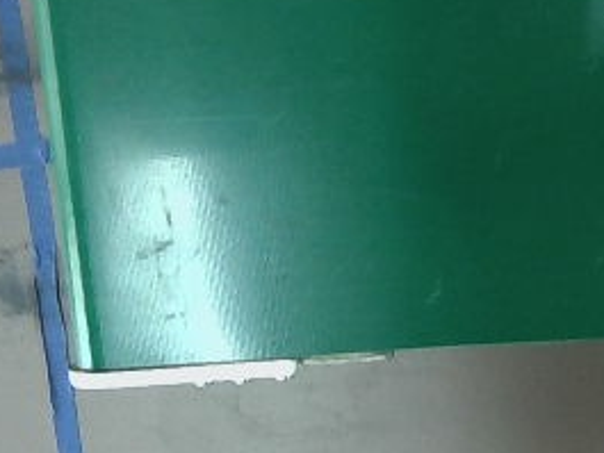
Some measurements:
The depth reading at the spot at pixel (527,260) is 361 mm.
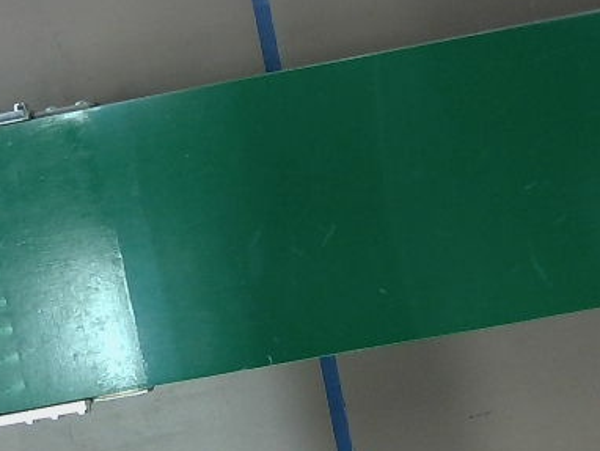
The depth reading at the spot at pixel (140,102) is 369 mm.
